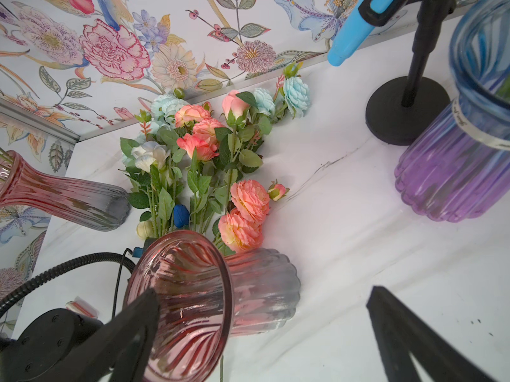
By how much should the gripper move forward to bring its tips level with the empty pink vase @ (x=188, y=298)?
0.062m
By how much should the gripper move forward to bring its tips level with the black stand @ (x=407, y=112)?
0.277m
For the empty pink vase @ (x=188, y=298), what's the left/right correction for the gripper?
left 0.066m
